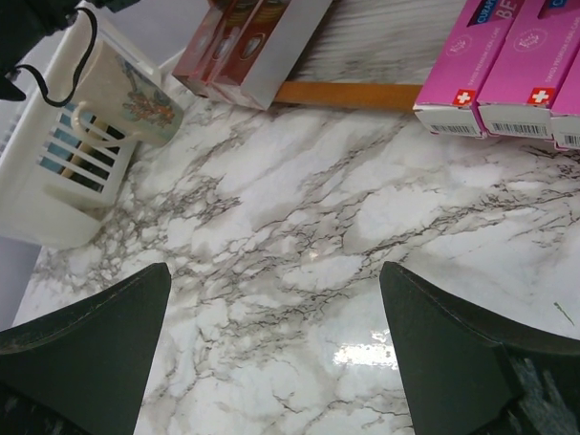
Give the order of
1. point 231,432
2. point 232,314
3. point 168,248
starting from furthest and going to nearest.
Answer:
point 168,248 > point 232,314 > point 231,432

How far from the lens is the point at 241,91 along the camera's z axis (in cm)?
37.2

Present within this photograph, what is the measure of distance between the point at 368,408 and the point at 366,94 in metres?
0.238

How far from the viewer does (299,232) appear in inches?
13.01

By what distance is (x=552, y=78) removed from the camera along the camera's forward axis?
18.8 centimetres

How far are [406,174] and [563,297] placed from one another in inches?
5.13

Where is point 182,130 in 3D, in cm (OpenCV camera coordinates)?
(-15.6, -12.7, 54.7)

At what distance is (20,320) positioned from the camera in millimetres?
651

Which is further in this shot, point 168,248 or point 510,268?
point 168,248

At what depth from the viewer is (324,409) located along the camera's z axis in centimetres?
25.3

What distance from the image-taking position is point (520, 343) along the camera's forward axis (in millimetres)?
69

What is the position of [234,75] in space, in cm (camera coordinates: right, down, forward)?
(-5.6, -14.4, 38.1)

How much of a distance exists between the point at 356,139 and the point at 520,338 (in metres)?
0.277

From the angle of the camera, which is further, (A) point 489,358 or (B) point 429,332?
(B) point 429,332

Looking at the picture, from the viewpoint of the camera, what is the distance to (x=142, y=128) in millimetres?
528

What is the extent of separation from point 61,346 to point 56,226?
0.534 metres

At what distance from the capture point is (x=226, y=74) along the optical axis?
393 millimetres

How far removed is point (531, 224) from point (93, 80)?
0.485 meters

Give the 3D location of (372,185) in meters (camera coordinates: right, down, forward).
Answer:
(0.066, -0.025, 0.303)

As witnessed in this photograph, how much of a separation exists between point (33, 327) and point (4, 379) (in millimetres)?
25

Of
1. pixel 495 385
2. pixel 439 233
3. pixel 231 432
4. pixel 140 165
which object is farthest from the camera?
pixel 140 165

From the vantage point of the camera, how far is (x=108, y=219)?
58.4 cm

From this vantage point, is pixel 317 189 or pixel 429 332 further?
pixel 317 189
